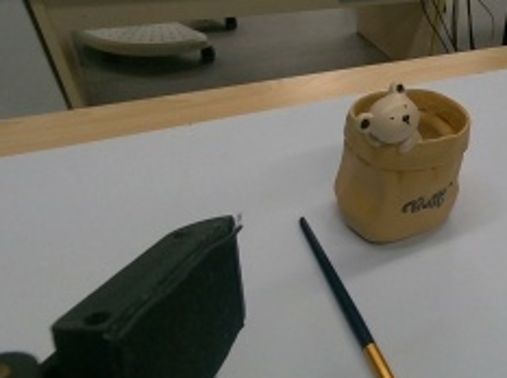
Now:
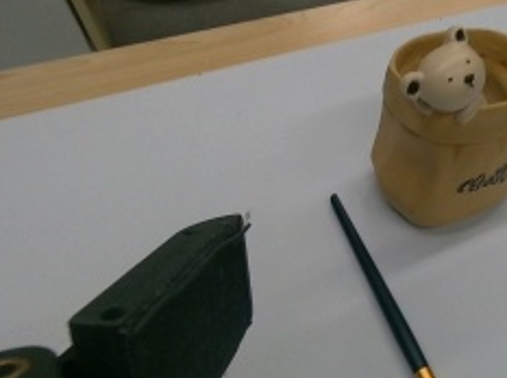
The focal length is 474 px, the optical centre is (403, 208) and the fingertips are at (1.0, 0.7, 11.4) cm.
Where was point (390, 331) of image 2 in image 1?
[346, 321]
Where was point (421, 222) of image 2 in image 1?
[373, 238]
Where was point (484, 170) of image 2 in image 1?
[422, 194]
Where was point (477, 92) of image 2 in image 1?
[413, 129]
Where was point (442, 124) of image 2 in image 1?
[388, 154]
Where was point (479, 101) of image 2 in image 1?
[415, 136]
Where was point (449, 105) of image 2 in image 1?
[392, 138]
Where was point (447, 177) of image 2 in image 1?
[392, 197]
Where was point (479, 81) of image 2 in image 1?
[414, 120]
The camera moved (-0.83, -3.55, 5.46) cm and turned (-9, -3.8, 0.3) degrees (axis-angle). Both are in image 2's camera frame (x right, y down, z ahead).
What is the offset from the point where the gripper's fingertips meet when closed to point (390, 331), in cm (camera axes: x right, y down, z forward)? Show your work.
Same point in image 1: (346, 321)
Lens distortion: small
With the camera's turn undone = (346, 321) rotated by (9, 3.8, -0.3) degrees = (379, 244)
Shift in y = 244 - 331 = -87 px
Pixels from centre = 244 - 208 = 36 px
Depth = (focal length * move down - pixels from centre * move ahead) / shift = (474 * (-3.55) - 36 * 5.46) / (-87) = (-1682.7 - 196.56) / (-87) = -1879.26 / (-87) = 21.6 cm
Right of the camera = (x - centre x) * depth / focal length = (390 - 403) * 21.6 / 474 = -0.6 cm
Down from the camera = (y - centre y) * depth / focal length = (331 - 208) * 21.6 / 474 = 5.6 cm
From the fingertips = (right, down, depth) - fingertips = (-0.6, 5.6, 21.6) - (1.0, 0.7, 11.4) = (-1.6, 4.9, 10.2) cm
Is that point where the fingertips would close? no
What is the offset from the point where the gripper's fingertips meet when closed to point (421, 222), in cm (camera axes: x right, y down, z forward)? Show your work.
Same point in image 1: (373, 238)
Lens distortion: small
With the camera's turn undone = (373, 238) rotated by (9, 3.8, -0.3) degrees = (404, 163)
Shift in y = 163 - 222 = -59 px
Pixels from centre = 163 - 208 = -45 px
Depth = (focal length * move down - pixels from centre * move ahead) / shift = (474 * (-3.55) - (-45) * 5.46) / (-59) = (-1682.7 - (-245.7)) / (-59) = -1437 / (-59) = 24.4 cm
Right of the camera = (x - centre x) * depth / focal length = (421 - 403) * 24.4 / 474 = 0.9 cm
Down from the camera = (y - centre y) * depth / focal length = (222 - 208) * 24.4 / 474 = 0.7 cm
From the fingertips = (right, down, depth) - fingertips = (0.9, 0.7, 24.4) - (1.0, 0.7, 11.4) = (-0.1, 0.0, 13.0) cm
Is that point where the fingertips would close? no
